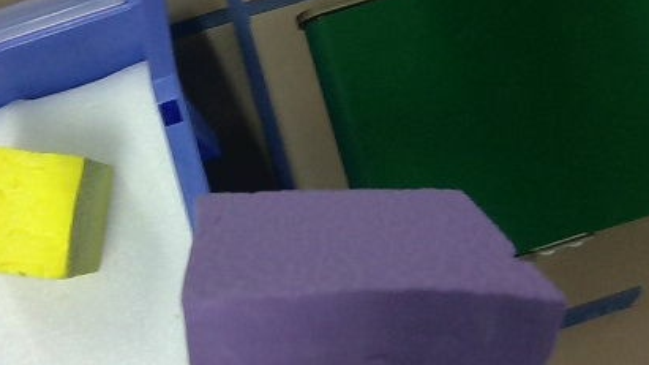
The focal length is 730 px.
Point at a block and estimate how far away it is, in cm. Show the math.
Location: (373, 345)
Edges: (190, 353), (550, 353)
Size in the image = 550 − 190 = 360 px
True size ≈ 5.8 cm
Distance = focal length × true size ÷ size in the image = 730 × 5.8 ÷ 360 = 11.8 cm
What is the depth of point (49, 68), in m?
0.418
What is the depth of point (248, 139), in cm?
45.2
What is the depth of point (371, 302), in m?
0.116
